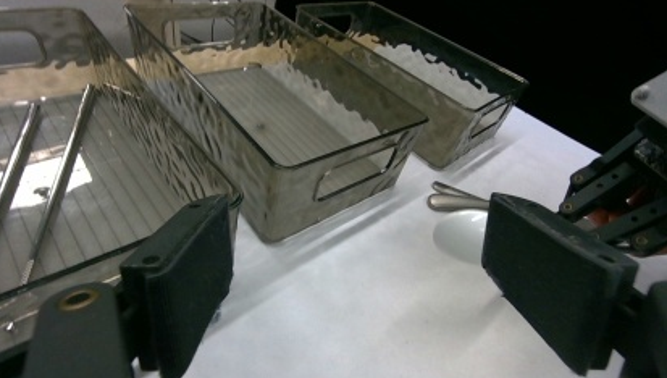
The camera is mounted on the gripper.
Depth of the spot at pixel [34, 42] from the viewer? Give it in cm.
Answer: 29.7
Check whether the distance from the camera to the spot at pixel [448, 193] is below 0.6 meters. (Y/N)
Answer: Y
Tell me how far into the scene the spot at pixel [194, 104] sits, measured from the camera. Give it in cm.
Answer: 27.1
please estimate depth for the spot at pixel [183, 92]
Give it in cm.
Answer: 28.1
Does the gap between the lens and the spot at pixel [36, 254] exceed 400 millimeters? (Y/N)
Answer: N
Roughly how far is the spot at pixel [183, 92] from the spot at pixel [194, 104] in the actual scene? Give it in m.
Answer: 0.020
